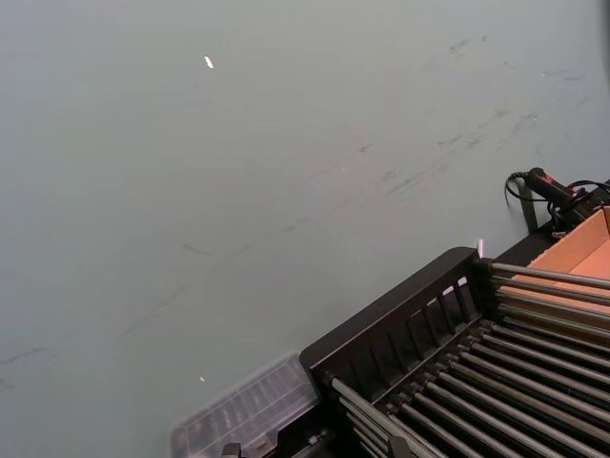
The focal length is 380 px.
**Question:** what is distance of point (238, 247) to the camera
**Answer:** 40.2cm from the camera.

**Question:** depth of point (227, 360)
**Answer:** Approximately 41.7cm.

**Question:** which is nearer, point (493, 123) or point (318, 106)
**Answer:** It's point (318, 106).

**Question:** Can you tell how far point (163, 337) is from the camera?
**Answer:** The camera is 38.8cm from point (163, 337).

**Question:** In three-dimensional space, how far apart are point (197, 364) and point (196, 382)?
**Answer:** Close to 2.0cm.

**Question:** How far is point (196, 382) from where the picture was taken?
**Answer:** 40.8cm, roughly.

